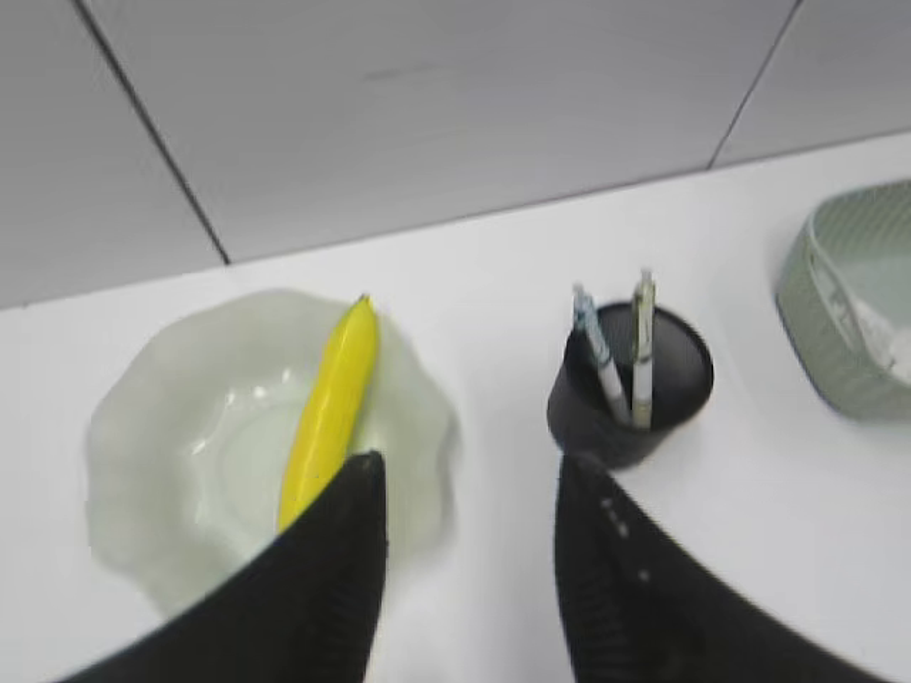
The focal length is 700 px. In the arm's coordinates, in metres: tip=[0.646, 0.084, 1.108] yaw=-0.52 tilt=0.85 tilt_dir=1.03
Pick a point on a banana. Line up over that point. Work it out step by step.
Banana: pixel (332, 404)
Where the gripper would land: (445, 637)
Error right in the picture ≈ -0.072 m
Error up in the picture ≈ 0.124 m
Picture right, in the arm's axes = (cos(yaw), sin(yaw)) = (cos(-0.52), sin(-0.52)) = (0.868, -0.497)
Picture up, in the arm's axes = (-sin(yaw), cos(yaw)) = (0.497, 0.868)
Move = error right * picture right + error up * picture up = -0.072 * (0.868, -0.497) + 0.124 * (0.497, 0.868) = (-0.001, 0.143) m
Goal = tip + move = (0.646, 0.084) + (-0.001, 0.143) = (0.645, 0.227) m
Distance to move = sqrt((-0.001)^2 + 0.143^2) = 0.143 m
Lined up before the move (within 0.02 m)? 0.143 >= 0.02, so no
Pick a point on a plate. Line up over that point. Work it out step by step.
Plate: pixel (157, 470)
Where the gripper would land: (445, 637)
Error right in the picture ≈ -0.184 m
Error up in the picture ≈ 0.092 m
Picture right, in the arm's axes = (cos(yaw), sin(yaw)) = (cos(-0.52), sin(-0.52)) = (0.868, -0.497)
Picture up, in the arm's axes = (-sin(yaw), cos(yaw)) = (0.497, 0.868)
Move = error right * picture right + error up * picture up = -0.184 * (0.868, -0.497) + 0.092 * (0.497, 0.868) = (-0.114, 0.171) m
Goal = tip + move = (0.646, 0.084) + (-0.114, 0.171) = (0.532, 0.255) m
Distance to move = sqrt((-0.114)^2 + 0.171^2) = 0.206 m
Lined up before the move (within 0.02 m)? 0.206 >= 0.02, so no
